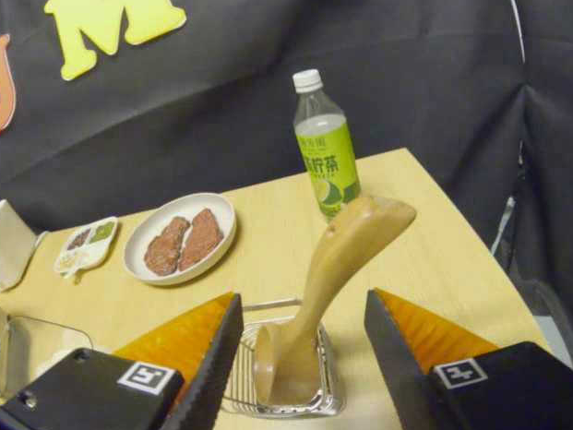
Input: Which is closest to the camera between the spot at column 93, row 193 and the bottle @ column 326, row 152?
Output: bottle @ column 326, row 152
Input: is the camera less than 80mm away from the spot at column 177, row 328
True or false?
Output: false
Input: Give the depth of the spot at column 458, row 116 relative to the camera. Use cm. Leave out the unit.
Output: 56.3
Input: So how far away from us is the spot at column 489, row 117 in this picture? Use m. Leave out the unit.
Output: 0.544
